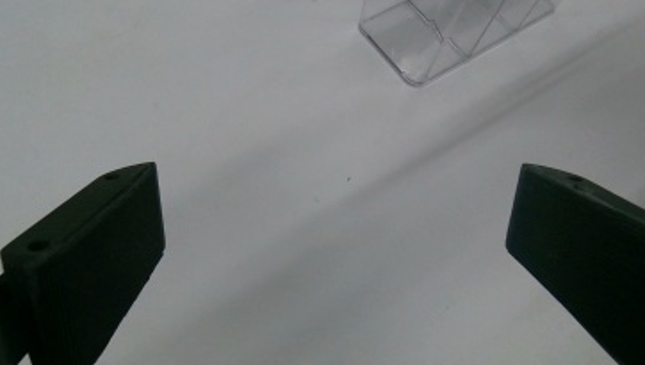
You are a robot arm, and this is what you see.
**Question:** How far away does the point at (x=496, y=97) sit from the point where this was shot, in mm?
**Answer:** 230 mm, roughly.

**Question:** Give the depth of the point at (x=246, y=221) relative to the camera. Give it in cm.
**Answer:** The camera is 19.2 cm from the point at (x=246, y=221).

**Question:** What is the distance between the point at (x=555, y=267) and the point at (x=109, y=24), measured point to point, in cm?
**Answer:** That's roughly 26.5 cm.

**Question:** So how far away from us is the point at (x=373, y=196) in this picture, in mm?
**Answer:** 201 mm or so.

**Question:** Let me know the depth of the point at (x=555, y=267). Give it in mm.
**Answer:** Looks like 89 mm.

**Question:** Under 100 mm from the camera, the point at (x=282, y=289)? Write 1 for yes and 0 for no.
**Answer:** 0

